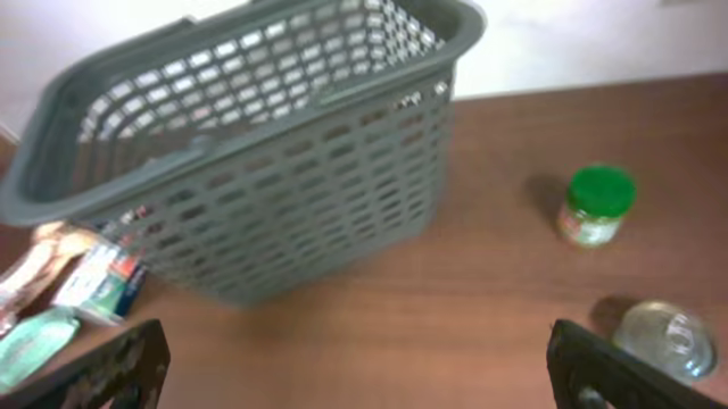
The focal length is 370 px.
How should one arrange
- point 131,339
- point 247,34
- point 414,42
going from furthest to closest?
point 247,34 → point 414,42 → point 131,339

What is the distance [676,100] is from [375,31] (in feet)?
1.655

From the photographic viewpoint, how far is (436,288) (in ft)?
1.539

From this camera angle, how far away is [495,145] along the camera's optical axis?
24.03 inches

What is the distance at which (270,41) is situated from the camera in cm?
50.8

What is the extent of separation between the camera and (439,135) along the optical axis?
38.9cm

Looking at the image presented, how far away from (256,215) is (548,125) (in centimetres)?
51.1

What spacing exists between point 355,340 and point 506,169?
34.4cm

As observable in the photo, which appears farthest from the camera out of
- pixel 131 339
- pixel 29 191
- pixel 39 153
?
pixel 39 153

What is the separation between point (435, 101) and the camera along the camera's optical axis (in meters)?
0.345

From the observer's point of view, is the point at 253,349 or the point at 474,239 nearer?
the point at 253,349

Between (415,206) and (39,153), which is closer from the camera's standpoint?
(39,153)

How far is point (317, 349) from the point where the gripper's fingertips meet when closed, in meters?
0.386

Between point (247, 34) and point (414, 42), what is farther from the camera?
point (247, 34)

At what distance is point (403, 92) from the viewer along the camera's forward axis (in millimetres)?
313

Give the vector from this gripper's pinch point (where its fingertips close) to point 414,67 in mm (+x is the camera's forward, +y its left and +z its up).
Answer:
(203, -44, 145)

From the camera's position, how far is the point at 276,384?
1.414 ft

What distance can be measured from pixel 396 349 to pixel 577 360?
37.5cm

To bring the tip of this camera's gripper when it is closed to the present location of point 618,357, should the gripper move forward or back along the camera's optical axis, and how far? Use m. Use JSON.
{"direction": "back", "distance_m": 0.023}

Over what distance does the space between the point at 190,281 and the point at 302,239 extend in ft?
0.427

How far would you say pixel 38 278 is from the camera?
0.597m

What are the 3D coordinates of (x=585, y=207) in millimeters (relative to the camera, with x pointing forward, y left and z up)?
(415, -254, -4)

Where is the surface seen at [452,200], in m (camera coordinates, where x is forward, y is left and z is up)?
(0.556, -0.137, 0.004)

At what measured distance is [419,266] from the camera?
0.495 m

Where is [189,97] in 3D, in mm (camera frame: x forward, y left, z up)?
(515, 241, 149)

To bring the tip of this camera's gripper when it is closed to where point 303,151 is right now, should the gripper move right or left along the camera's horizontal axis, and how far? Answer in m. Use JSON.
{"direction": "left", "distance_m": 0.051}

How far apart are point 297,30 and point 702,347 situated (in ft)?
1.900
